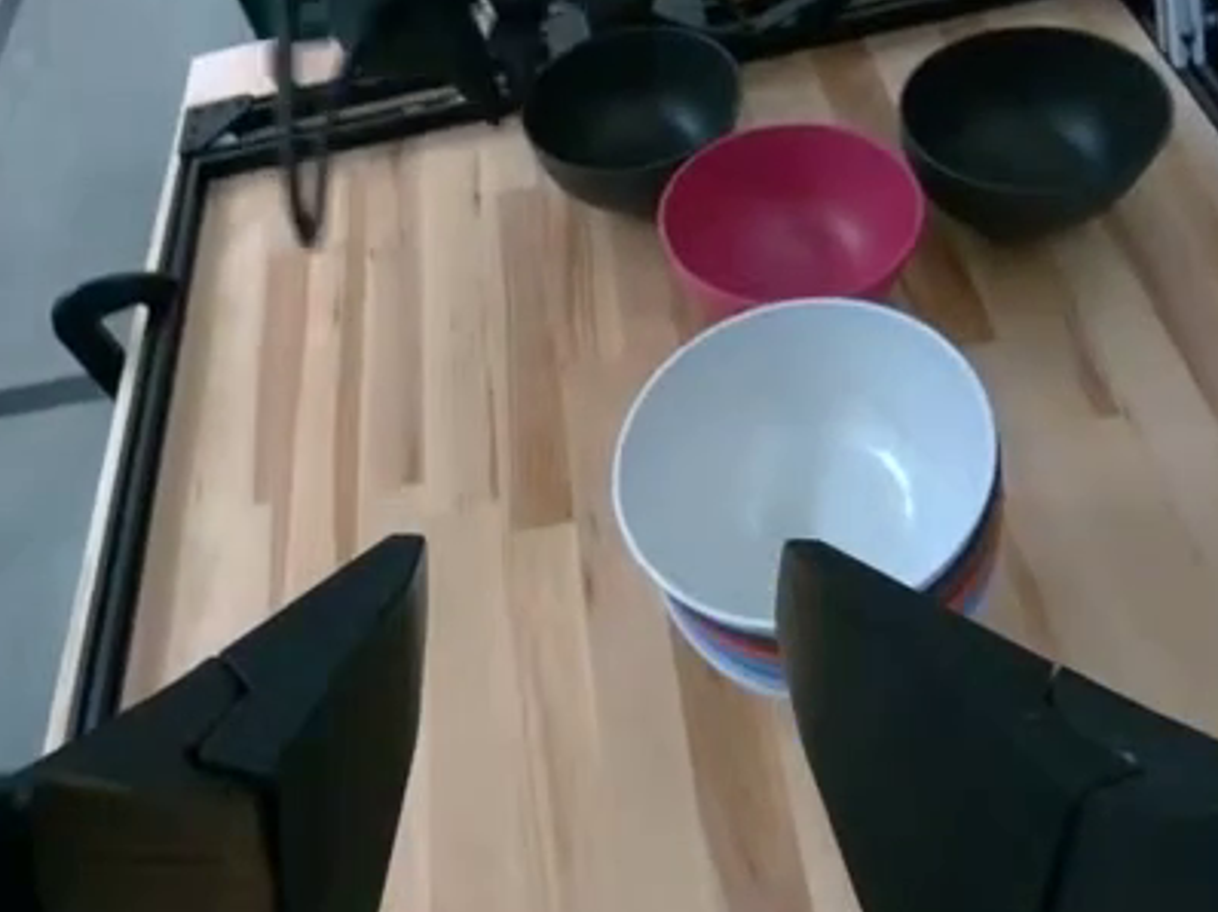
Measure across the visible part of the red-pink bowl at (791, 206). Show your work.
Real size ≈ 14.9 cm
Edges: (663, 231), (921, 201)
Size in pixels = √((921 - 663)² + (231 - 201)²) = 260 px
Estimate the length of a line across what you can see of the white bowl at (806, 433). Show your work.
Real size ≈ 14.9 cm
Edges: (619, 514), (985, 402)
Size in pixels = √((985 - 619)² + (514 - 402)²) = 383 px
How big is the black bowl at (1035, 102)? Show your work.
Real size ≈ 15.3 cm
Edges: (922, 180), (1149, 66)
Size in pixels = √((1149 - 922)² + (180 - 66)²) = 254 px
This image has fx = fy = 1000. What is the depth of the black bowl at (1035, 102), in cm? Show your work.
Depth = focal length · real size / size in pixels = 1000 · 15.3 / 254 = 60.2 cm
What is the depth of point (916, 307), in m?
0.617
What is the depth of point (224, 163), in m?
0.833
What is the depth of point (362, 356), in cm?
68.9
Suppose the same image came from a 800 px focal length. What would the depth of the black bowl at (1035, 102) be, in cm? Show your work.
Depth = focal length · real size / size in pixels = 800 · 15.3 / 254 = 48.2 cm
